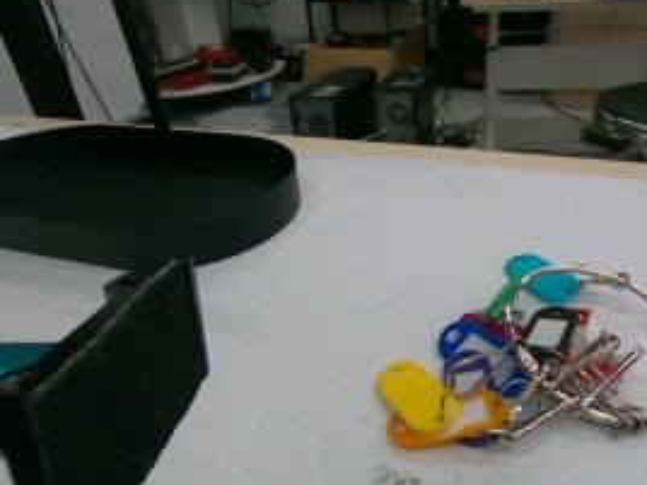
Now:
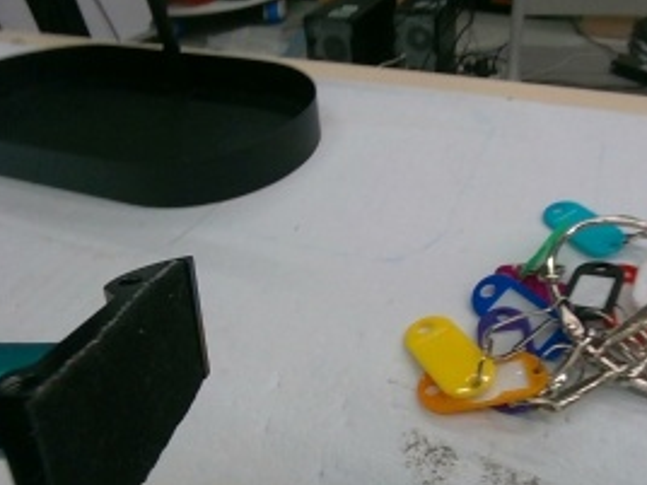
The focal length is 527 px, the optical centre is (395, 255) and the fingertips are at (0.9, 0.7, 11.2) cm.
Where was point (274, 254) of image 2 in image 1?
[255, 311]
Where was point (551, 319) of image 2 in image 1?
[509, 358]
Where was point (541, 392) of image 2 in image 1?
[500, 423]
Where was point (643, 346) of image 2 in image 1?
[593, 379]
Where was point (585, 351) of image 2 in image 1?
[540, 385]
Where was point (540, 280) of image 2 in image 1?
[499, 323]
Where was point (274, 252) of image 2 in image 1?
[255, 308]
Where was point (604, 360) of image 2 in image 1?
[558, 393]
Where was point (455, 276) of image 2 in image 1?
[422, 324]
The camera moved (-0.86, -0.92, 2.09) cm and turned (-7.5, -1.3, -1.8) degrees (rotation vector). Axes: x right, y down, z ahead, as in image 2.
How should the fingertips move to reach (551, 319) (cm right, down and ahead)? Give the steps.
Match in image 1: (509, 358)
Lens distortion: small
With the camera's turn undone = (509, 358) rotated by (7.5, 1.3, 1.8) degrees = (517, 292)
Disparity in x = 517 - 551 = -34 px
Pixels from centre = 517 - 395 = 122 px
Depth = (focal length * move right - pixels from centre * move ahead) / disparity = (527 * (-0.86) - 122 * 2.09) / (-34) = (-453.22 - 254.98) / (-34) = -708.2 / (-34) = 20.8 cm
Right of the camera = (x - centre x) * depth / focal length = (551 - 395) * 20.8 / 527 = 6.2 cm
Down from the camera = (y - centre y) * depth / focal length = (319 - 255) * 20.8 / 527 = 2.5 cm
Offset = (right, down, depth) - fingertips = (6.2, 2.5, 20.8) - (0.9, 0.7, 11.2) = (5.3, 1.8, 9.6) cm
Would closing now pinch that exact spot? no
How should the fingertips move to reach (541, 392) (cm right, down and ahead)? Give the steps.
Match in image 1: (500, 423)
Lens distortion: small
With the camera's turn undone = (500, 423) rotated by (7.5, 1.3, 1.8) degrees = (505, 354)
Disparity in y = 354 - 392 = -38 px
Pixels from centre = 354 - 255 = 99 px
Depth = (focal length * move down - pixels from centre * move ahead) / disparity = (527 * (-0.92) - 99 * 2.09) / (-38) = (-484.84 - 206.91) / (-38) = -691.75 / (-38) = 18.2 cm
Right of the camera = (x - centre x) * depth / focal length = (541 - 395) * 18.2 / 527 = 5.0 cm
Down from the camera = (y - centre y) * depth / focal length = (392 - 255) * 18.2 / 527 = 4.7 cm
Offset = (right, down, depth) - fingertips = (5.0, 4.7, 18.2) - (0.9, 0.7, 11.2) = (4.1, 4.0, 7.0) cm
Would closing now pinch that exact spot? no
